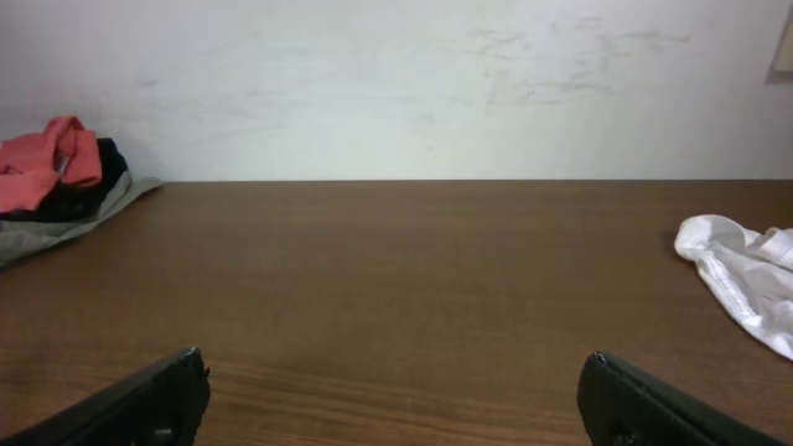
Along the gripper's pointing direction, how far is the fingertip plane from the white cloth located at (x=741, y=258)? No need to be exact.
247 mm
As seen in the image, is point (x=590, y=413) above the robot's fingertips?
no
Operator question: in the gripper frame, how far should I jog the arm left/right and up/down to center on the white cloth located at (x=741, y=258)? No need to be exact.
right by 316 mm / down by 110 mm
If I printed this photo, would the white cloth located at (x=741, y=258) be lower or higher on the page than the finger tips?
higher
